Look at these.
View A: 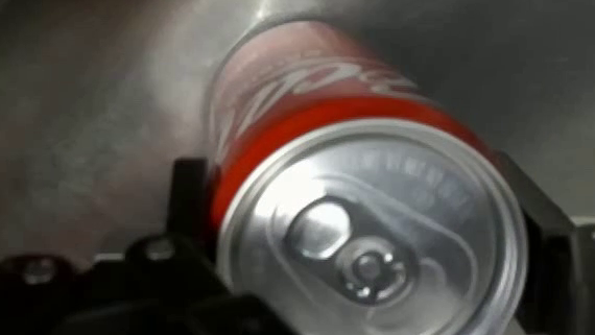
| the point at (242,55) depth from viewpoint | 21.6 cm |
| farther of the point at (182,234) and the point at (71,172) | the point at (71,172) |
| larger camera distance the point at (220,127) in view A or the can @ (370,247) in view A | the point at (220,127) in view A |
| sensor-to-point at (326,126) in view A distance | 13.3 cm |
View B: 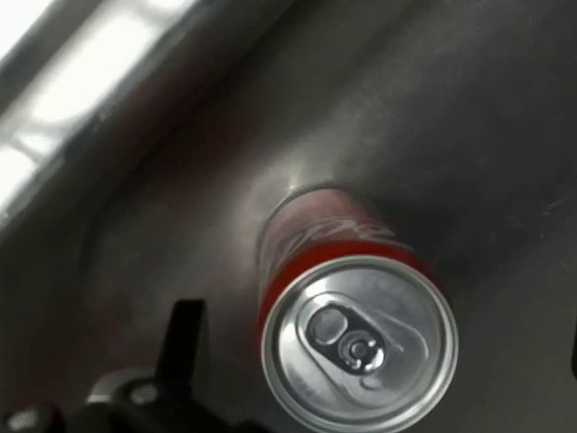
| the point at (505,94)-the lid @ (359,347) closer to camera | the lid @ (359,347) |
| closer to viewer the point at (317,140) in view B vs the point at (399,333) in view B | the point at (399,333) in view B |
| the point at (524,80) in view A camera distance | 24.2 cm |
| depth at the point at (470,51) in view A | 23.7 cm |
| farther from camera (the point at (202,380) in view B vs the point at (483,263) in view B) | the point at (483,263) in view B |
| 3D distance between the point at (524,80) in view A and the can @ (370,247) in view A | 12.4 cm |
